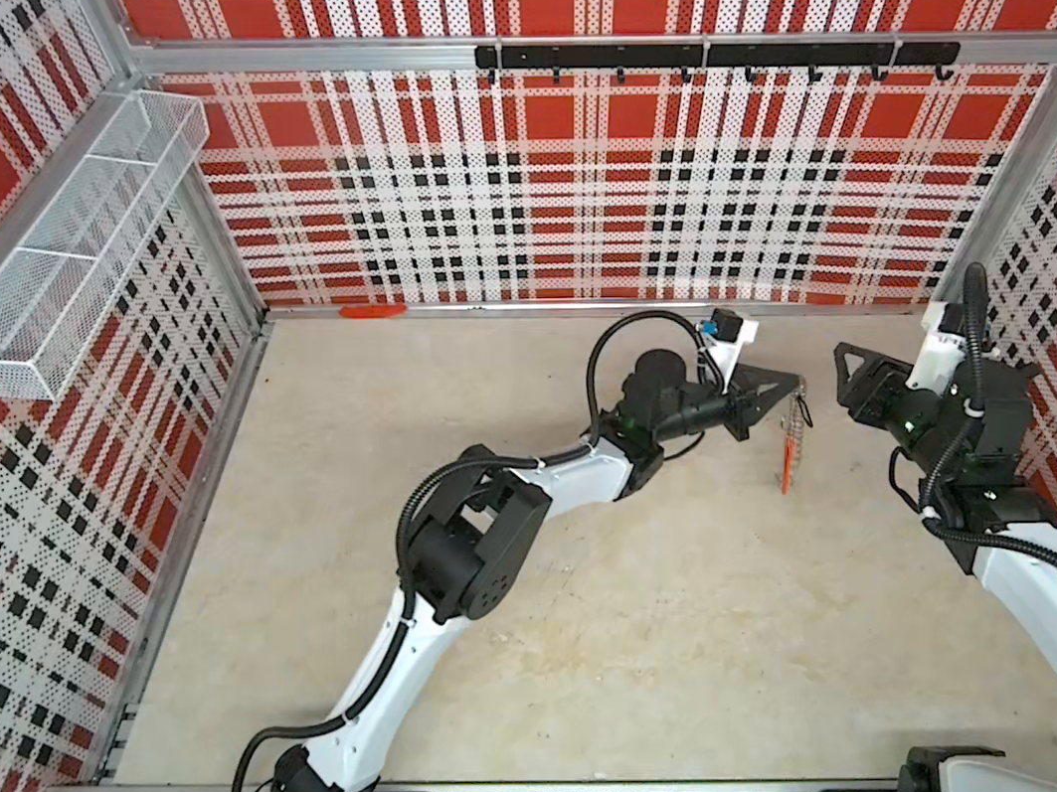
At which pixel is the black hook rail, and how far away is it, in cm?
(749, 57), 90.8 cm
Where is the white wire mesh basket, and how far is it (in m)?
(29, 330), 0.703 m
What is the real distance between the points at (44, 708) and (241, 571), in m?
0.238
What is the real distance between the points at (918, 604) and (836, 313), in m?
0.541
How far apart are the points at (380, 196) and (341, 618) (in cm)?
62.3
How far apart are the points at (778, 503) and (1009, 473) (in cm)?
38.8
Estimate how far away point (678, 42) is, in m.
0.921
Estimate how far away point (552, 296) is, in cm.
130.4
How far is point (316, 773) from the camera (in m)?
0.650
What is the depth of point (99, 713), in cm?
87.2
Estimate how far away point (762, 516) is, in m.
0.993
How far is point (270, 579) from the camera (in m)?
0.937
